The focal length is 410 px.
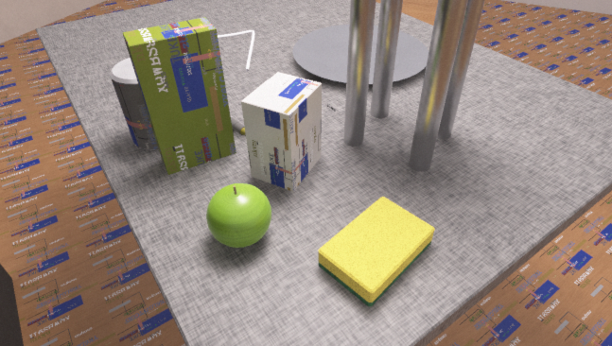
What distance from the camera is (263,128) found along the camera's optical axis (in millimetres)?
462

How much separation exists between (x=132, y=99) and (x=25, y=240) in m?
1.09

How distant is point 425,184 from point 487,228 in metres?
0.09

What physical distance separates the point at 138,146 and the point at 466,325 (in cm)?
93.1

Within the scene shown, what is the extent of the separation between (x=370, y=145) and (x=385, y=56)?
123 millimetres

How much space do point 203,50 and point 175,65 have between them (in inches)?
1.38

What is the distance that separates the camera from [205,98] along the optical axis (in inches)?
19.37

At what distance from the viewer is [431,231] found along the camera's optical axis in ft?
1.39

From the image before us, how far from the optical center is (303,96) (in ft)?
1.50

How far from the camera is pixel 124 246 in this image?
1.30m

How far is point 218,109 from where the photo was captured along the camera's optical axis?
50.8cm

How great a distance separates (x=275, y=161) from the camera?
0.49 metres

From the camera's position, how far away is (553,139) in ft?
1.89

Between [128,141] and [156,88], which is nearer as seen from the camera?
[156,88]

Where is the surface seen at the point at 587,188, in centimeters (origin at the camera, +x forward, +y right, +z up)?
(50.0, 34.7, -1.9)

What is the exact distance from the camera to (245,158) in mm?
556

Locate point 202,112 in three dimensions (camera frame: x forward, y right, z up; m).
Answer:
(0.502, -0.125, 0.073)

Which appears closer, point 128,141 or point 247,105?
point 247,105

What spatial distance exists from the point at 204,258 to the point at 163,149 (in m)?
0.15

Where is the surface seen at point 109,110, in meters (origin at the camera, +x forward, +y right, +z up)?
(0.651, -0.307, 0.099)
